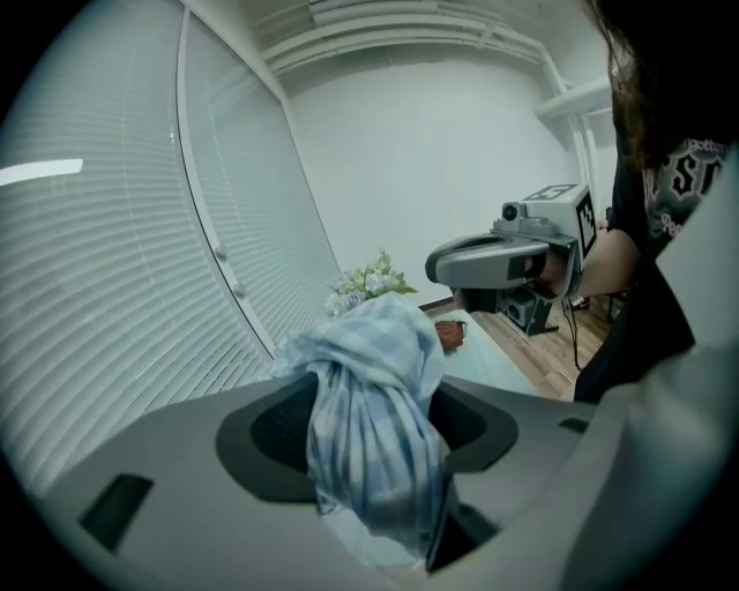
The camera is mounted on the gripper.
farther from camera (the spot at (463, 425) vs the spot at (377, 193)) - The spot at (377, 193).
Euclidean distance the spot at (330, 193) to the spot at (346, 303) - 114.3 cm.
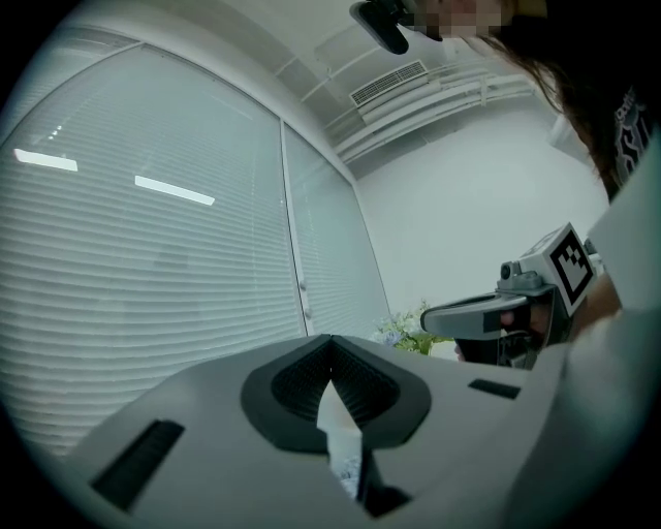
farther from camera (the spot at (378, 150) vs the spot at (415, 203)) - The spot at (378, 150).
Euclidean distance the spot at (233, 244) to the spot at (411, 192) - 161.4 cm.
